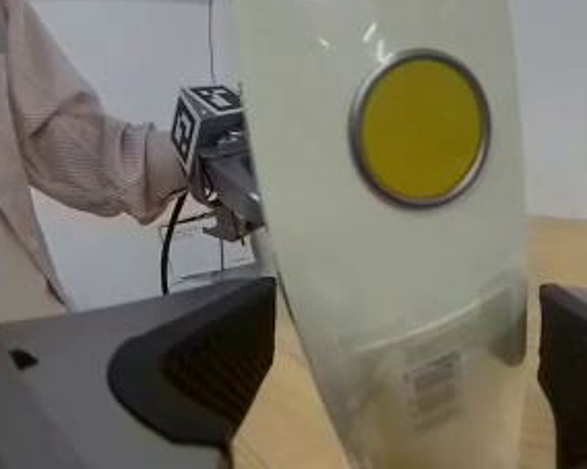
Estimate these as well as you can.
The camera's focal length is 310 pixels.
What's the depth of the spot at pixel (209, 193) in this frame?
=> Roughly 36.0 centimetres from the viewpoint.
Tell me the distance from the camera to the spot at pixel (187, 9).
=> I'd estimate 87.0 centimetres.
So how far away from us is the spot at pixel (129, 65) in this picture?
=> It's roughly 86.9 centimetres from the lens.
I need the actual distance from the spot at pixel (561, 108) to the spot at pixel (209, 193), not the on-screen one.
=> They're about 52.2 centimetres apart.
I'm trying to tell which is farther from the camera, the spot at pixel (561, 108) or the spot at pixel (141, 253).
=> I'd go with the spot at pixel (141, 253).
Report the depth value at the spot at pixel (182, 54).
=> 92.4 centimetres from the camera.
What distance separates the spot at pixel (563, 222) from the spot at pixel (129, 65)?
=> 118.2 centimetres or so.
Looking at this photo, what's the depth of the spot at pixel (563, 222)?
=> Around 42.4 centimetres.
